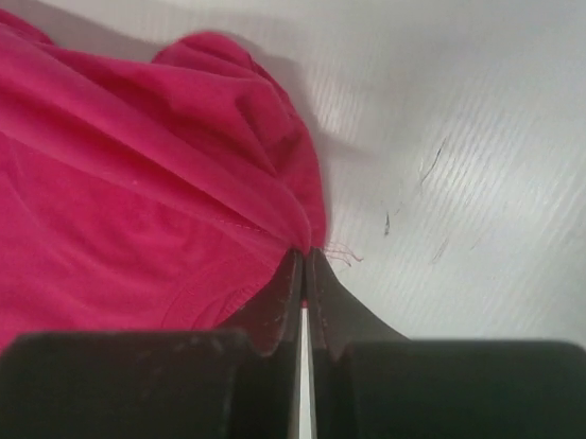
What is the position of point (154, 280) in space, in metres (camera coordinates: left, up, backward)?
(0.080, -0.035, -0.241)

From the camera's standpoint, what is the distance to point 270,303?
95mm

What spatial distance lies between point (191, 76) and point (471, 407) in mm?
174

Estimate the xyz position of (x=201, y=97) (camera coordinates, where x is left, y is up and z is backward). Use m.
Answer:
(0.039, 0.053, -0.179)

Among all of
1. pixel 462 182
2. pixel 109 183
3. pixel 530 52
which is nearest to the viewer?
pixel 530 52

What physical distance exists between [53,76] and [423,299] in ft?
0.672

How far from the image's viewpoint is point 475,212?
196 millimetres

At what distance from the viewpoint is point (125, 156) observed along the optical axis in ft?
0.627

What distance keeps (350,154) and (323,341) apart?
140mm

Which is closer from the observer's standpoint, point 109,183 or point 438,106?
point 438,106

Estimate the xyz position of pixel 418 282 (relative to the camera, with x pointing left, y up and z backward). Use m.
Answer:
(-0.066, -0.033, -0.217)

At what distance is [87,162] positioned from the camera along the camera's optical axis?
0.195 metres

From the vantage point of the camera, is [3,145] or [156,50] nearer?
[156,50]

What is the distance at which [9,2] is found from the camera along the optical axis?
0.701 feet

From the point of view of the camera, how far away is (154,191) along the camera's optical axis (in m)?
0.195

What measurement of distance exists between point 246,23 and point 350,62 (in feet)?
0.168

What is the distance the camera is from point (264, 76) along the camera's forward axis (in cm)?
19.3

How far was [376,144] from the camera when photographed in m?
0.195

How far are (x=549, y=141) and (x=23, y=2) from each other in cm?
26.2

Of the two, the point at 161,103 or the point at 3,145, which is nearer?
the point at 161,103

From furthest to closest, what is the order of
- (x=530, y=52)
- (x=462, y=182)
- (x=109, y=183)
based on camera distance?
(x=109, y=183) > (x=462, y=182) > (x=530, y=52)

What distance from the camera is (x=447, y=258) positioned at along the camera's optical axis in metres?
0.208

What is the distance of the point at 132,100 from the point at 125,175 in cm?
3.5
